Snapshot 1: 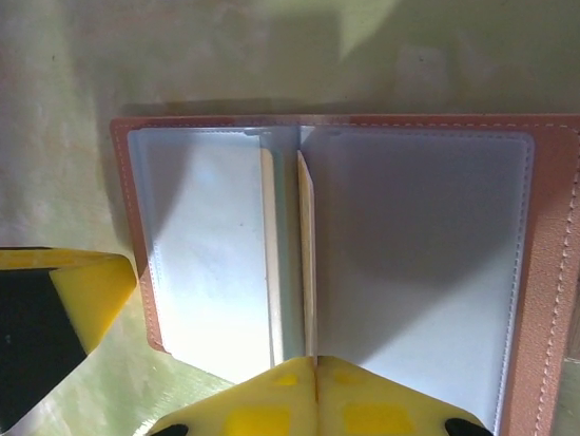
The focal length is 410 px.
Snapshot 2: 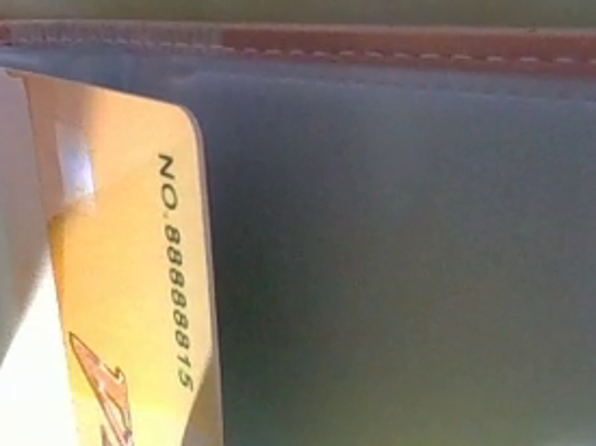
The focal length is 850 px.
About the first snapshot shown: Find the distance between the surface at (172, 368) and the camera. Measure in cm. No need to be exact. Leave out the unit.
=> 20
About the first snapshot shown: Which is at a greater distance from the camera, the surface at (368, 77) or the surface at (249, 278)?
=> surface at (249, 278)
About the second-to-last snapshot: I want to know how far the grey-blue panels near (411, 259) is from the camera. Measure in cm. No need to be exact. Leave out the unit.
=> 11
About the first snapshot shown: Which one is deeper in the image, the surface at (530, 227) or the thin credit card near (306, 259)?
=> thin credit card near (306, 259)
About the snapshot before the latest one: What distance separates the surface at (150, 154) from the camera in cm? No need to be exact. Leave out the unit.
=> 15
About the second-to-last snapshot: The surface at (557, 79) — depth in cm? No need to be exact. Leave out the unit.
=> 9
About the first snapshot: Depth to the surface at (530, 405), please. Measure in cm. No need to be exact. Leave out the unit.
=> 11
